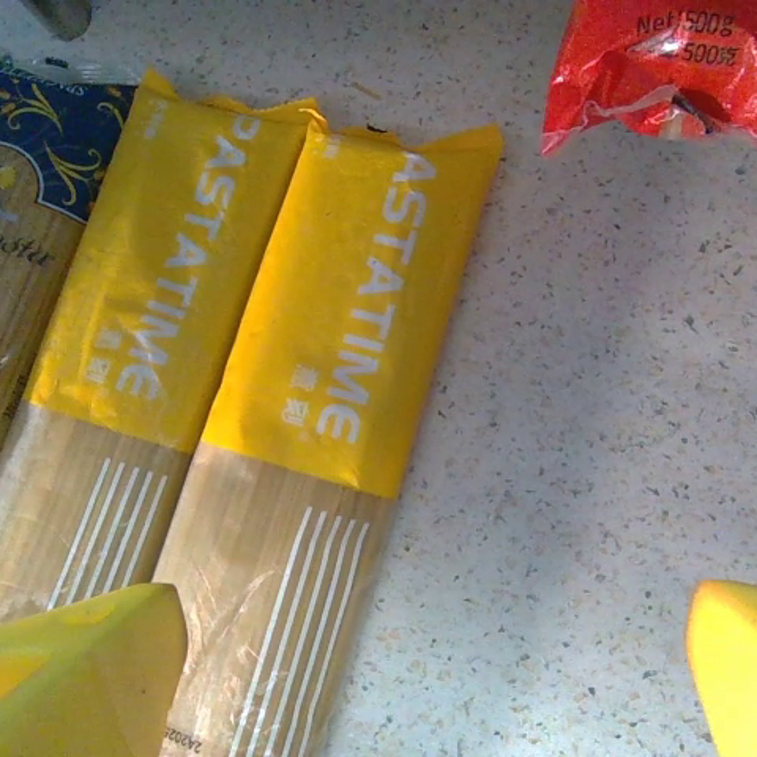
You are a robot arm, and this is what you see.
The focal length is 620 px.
Query: If a line-scan sensor read this frame column by column starting from the left edge, which would it capture first, the yellow pack located at (333,355) or the red pack located at (663,67)?
Result: the yellow pack
Query: If the red pack located at (663,67) were knocked straight sideways toward the closer of the photo's left and right edges, which edge would it head for, right or left?
Result: right
Query: Scanning this photo from top to bottom, which of the red pack located at (663,67) or the yellow pack located at (333,355) do you reach last?
Result: the yellow pack
